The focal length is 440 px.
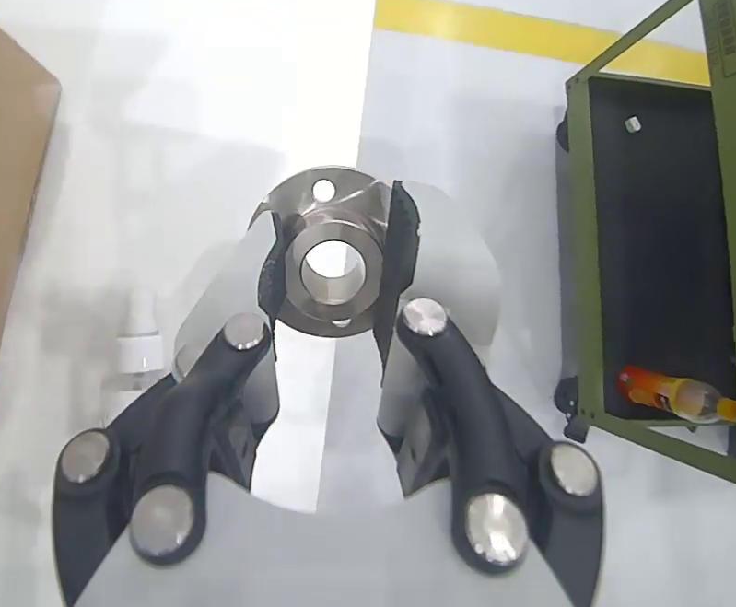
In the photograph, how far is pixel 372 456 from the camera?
893 millimetres

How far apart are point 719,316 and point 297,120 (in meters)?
0.96

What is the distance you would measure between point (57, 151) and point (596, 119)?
0.93m

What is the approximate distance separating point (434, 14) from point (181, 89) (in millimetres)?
880

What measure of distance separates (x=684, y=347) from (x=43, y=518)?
0.99 metres

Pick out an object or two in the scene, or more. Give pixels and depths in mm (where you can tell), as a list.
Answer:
- orange bottle (671, 391): 764 mm
- small white-capped bottle (137, 342): 272 mm
- metal flange (298, 254)
- green cart (731, 233): 550 mm

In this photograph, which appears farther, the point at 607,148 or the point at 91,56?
the point at 607,148

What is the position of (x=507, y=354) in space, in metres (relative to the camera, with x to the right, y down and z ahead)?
(0.283, 0.103, 0.968)

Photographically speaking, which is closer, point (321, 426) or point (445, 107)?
point (321, 426)

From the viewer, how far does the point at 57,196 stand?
26.2 cm

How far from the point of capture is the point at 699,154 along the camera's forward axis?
874mm

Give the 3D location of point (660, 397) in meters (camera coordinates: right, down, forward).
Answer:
(0.486, 0.157, 0.786)

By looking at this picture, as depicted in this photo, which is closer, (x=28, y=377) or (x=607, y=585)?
(x=28, y=377)

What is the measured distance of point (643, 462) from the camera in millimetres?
1019

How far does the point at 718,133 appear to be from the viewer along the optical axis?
0.56m

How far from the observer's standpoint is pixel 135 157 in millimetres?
268

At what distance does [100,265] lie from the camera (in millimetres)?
268

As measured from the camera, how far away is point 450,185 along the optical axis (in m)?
0.94
